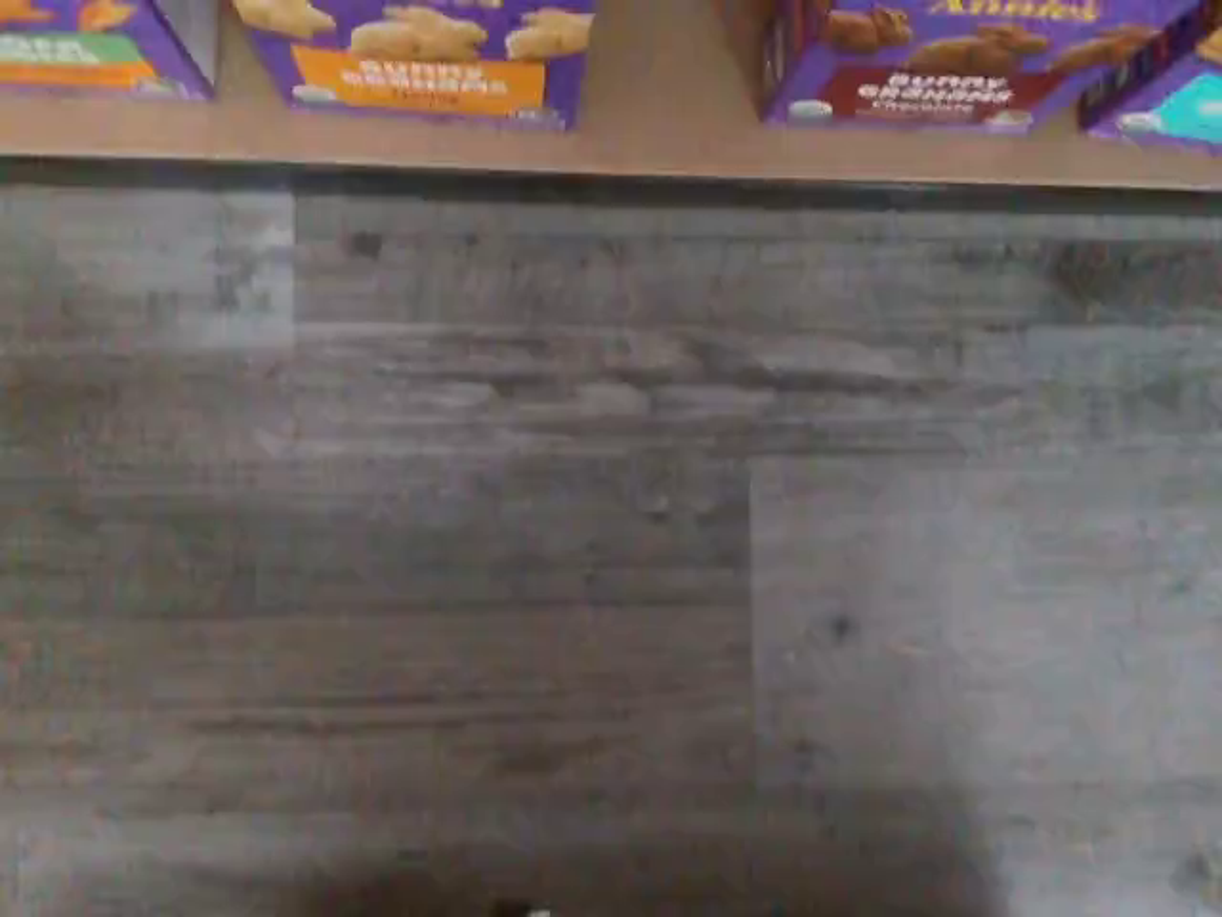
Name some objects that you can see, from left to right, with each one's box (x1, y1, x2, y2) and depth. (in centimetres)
purple snack box: [235, 0, 596, 130]; 48.6 cm
purple snack box: [764, 0, 1199, 134]; 50.3 cm
purple snack box: [1079, 0, 1222, 153]; 54.3 cm

